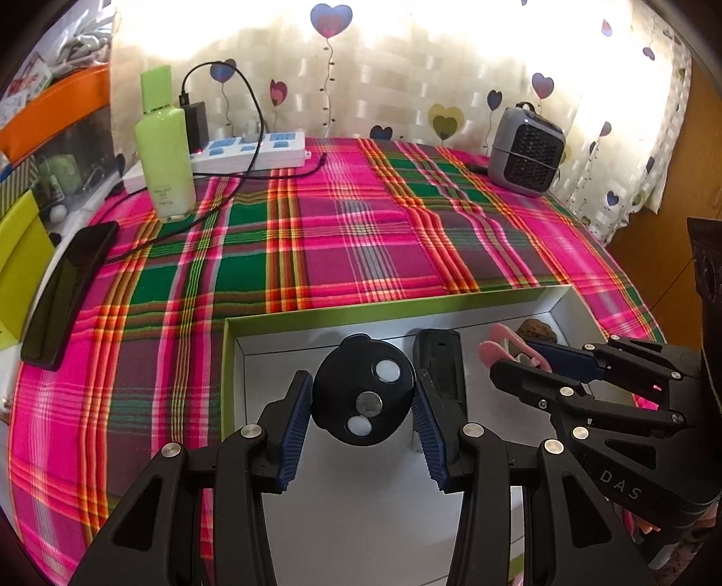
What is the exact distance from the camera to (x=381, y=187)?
285mm

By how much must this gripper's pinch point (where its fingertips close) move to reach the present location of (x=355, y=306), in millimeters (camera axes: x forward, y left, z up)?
(4, 2, 35)

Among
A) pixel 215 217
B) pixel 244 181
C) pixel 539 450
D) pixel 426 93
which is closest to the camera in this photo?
pixel 539 450

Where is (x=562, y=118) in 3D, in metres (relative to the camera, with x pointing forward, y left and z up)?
(0.366, -0.426, 0.398)

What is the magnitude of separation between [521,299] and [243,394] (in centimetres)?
18.2

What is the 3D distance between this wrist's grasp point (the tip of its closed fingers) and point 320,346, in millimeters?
34

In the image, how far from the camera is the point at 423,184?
30.9 cm

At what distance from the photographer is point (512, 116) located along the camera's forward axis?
26.8cm

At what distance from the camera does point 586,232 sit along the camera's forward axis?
330 millimetres

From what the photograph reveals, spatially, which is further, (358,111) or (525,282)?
(358,111)

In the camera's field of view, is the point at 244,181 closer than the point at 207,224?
No

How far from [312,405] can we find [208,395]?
0.213 feet

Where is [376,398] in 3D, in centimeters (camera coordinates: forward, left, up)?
(10.6, -0.6, -3.6)

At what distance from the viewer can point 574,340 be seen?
0.564ft

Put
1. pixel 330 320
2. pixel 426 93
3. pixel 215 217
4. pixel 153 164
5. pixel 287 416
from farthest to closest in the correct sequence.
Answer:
pixel 426 93, pixel 215 217, pixel 153 164, pixel 330 320, pixel 287 416

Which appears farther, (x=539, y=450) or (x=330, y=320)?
(x=330, y=320)

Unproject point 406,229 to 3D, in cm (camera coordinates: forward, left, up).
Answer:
(24.0, -4.1, 7.0)

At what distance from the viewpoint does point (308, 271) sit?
192mm

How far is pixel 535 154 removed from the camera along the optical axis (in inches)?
11.56

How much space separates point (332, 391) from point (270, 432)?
36mm

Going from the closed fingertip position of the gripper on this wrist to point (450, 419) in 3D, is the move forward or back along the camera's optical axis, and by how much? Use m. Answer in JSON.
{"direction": "back", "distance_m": 0.048}

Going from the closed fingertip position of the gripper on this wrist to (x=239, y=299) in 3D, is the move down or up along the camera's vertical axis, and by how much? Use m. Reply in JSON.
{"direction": "up", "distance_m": 0.040}

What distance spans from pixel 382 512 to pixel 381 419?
52 mm

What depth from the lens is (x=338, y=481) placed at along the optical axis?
112 millimetres

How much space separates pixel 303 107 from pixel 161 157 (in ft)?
0.922

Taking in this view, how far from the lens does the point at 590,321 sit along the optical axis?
0.512ft

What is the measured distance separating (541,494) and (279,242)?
0.219 metres
